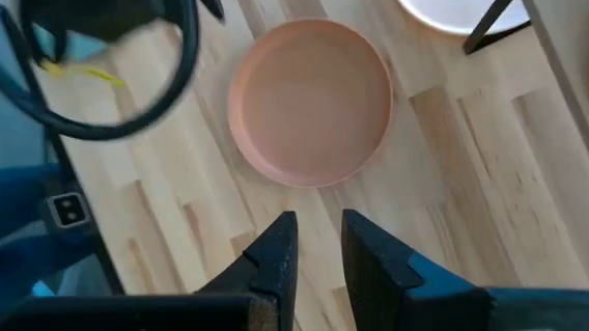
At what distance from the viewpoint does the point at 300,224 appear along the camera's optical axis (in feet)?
1.342

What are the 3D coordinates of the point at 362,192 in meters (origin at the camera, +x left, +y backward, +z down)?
(-0.078, -0.390, 0.031)

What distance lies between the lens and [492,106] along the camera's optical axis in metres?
0.353

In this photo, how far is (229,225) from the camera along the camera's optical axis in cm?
42.9

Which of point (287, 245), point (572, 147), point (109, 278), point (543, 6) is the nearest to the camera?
point (287, 245)

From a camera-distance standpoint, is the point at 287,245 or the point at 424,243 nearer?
the point at 287,245

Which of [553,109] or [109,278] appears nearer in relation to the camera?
[553,109]

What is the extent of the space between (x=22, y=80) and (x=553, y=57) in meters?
0.626

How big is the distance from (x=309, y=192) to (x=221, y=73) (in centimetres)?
18.3

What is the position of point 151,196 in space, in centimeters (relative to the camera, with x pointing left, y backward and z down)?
(19.3, -45.1, 4.2)

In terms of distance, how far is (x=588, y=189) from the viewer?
34.1 cm

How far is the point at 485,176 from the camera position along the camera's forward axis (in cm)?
36.0

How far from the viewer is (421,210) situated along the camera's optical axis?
1.239 ft

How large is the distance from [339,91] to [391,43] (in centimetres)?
7.6

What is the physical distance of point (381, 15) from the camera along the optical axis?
36.9 centimetres

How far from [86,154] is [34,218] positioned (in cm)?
10.6

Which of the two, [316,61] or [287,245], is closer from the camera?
[287,245]

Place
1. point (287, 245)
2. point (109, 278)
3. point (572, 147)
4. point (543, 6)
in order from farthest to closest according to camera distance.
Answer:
point (109, 278), point (572, 147), point (543, 6), point (287, 245)

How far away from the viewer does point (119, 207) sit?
46.3 cm

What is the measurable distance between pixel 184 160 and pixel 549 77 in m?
0.419

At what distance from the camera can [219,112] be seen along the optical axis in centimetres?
41.9

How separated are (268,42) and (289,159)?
0.140 meters

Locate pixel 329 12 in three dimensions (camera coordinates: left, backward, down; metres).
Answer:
(-0.039, -0.381, -0.172)
